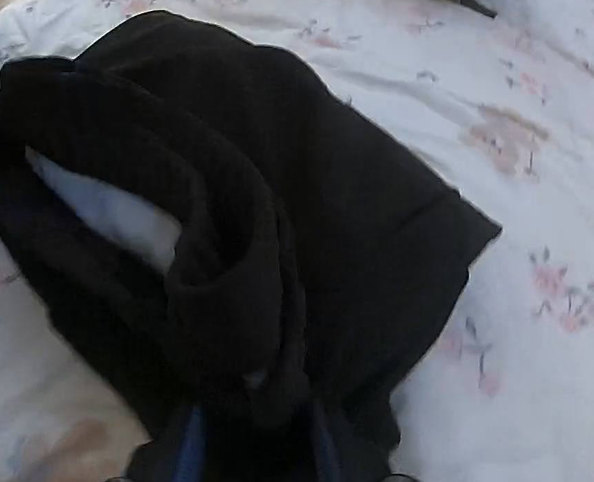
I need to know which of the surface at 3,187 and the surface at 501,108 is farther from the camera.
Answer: The surface at 501,108.
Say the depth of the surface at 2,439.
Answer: Roughly 13.2 centimeters.
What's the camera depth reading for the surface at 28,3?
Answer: Roughly 27.8 centimeters.
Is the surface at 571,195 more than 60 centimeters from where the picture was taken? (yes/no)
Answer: No.
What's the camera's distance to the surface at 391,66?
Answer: Roughly 27.8 centimeters.
